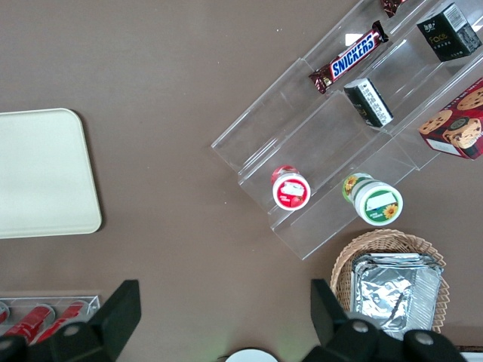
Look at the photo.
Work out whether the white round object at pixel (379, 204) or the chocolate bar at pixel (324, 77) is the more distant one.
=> chocolate bar
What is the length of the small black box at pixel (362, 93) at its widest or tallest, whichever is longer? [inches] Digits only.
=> 3.1
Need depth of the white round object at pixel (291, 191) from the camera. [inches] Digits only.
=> 15.2
